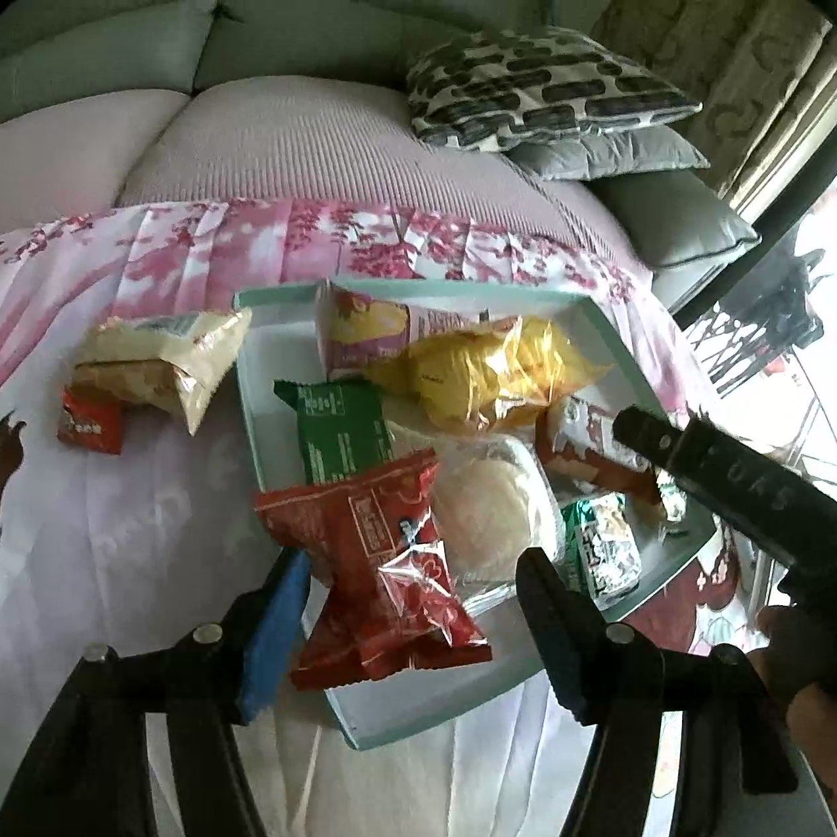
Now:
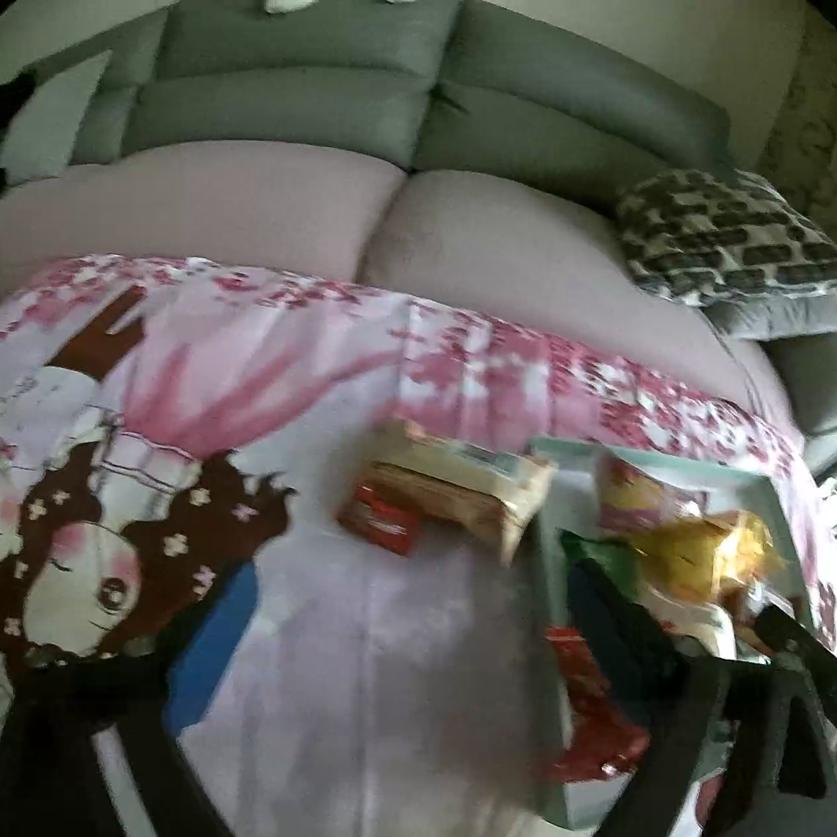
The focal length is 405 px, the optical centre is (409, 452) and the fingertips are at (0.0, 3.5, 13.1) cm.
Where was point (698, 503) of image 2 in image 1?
[468, 322]
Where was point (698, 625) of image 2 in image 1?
[475, 462]
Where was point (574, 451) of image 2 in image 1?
[294, 296]
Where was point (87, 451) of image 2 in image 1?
out of view
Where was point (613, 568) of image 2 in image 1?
[342, 411]
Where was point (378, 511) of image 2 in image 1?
[78, 414]
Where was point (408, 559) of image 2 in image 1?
[120, 457]
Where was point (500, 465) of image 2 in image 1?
[177, 326]
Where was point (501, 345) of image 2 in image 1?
[234, 220]
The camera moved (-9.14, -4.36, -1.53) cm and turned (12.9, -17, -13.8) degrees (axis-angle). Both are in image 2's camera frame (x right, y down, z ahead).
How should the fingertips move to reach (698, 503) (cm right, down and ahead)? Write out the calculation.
Match in image 1: (468, 322)
Lens distortion: too large to triangulate
Estimated depth ≈ 23.5 cm
Right of the camera ≈ 20.8 cm
Down from the camera ≈ 3.7 cm
Offset = (right, down, depth) − fingertips = (20.8, 3.7, 23.5) − (0.0, 3.5, 13.1) = (20.8, 0.2, 10.4) cm
Between the fingers? no
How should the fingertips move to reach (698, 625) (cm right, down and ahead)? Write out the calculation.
Match in image 1: (475, 462)
Lens distortion: too large to triangulate
Estimated depth ≈ 16.6 cm
Right of the camera ≈ 15.9 cm
Down from the camera ≈ 9.6 cm
Offset = (right, down, depth) − fingertips = (15.9, 9.6, 16.6) − (0.0, 3.5, 13.1) = (15.9, 6.1, 3.5) cm
Between the fingers? no
